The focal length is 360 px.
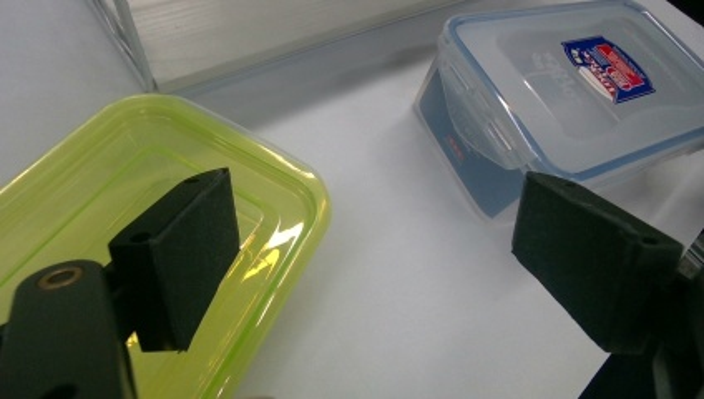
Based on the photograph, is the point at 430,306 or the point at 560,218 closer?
the point at 560,218

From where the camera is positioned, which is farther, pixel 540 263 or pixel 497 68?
pixel 497 68

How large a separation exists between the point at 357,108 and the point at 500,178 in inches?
4.21

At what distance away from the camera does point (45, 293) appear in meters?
0.062

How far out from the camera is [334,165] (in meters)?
0.228

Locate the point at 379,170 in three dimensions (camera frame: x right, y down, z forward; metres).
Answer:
(0.018, -0.019, 0.234)

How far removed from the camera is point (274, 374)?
0.542 feet

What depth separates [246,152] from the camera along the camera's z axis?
16.6 centimetres

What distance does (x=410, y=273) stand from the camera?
205 millimetres

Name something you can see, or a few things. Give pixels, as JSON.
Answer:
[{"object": "translucent yellow-green rectangular plastic lid", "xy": [125, 167]}]

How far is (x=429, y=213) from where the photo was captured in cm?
22.8

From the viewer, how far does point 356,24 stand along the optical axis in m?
0.280

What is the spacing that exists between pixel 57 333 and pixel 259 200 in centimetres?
10.8

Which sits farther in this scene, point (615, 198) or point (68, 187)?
point (615, 198)

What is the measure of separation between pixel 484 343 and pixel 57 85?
0.285 metres

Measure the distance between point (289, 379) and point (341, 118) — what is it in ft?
0.531

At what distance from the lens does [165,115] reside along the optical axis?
16.4cm

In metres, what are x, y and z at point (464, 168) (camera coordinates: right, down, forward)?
(0.075, -0.021, 0.241)
